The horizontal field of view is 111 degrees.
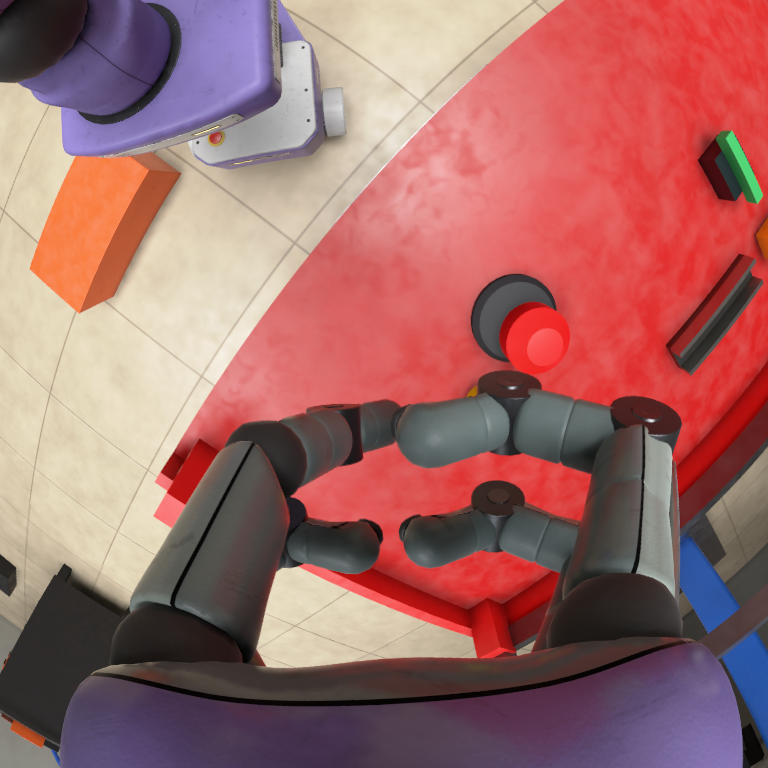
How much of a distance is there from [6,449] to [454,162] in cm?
253.0

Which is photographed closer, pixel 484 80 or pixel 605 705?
pixel 605 705

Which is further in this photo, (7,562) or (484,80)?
(7,562)

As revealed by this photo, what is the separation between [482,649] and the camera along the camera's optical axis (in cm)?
62.2

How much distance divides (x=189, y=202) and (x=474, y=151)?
1077mm

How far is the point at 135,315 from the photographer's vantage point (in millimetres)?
1238

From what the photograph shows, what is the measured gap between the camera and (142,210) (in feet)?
3.212

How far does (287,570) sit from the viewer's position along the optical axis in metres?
1.834

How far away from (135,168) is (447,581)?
1.273 meters

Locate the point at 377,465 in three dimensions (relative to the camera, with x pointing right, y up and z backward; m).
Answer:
(-0.009, -0.113, -0.542)

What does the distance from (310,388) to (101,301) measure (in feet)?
3.718

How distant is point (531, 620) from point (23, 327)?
81.51 inches

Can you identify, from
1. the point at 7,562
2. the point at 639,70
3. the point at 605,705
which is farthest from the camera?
the point at 7,562

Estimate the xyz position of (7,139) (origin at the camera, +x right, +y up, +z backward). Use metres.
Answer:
(-1.532, 0.995, -0.853)

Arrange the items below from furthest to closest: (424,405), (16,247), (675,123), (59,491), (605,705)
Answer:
(59,491)
(16,247)
(675,123)
(424,405)
(605,705)

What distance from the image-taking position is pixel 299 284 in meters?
0.430

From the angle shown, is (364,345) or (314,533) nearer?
(314,533)

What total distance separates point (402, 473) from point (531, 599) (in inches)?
16.69

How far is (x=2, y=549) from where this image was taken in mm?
1895

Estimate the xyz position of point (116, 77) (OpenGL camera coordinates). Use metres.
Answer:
(-0.262, 0.301, -0.241)

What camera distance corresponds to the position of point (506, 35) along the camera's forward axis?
34.60 inches

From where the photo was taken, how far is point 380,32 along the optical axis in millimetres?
879

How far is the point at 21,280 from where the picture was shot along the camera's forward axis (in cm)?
112.3
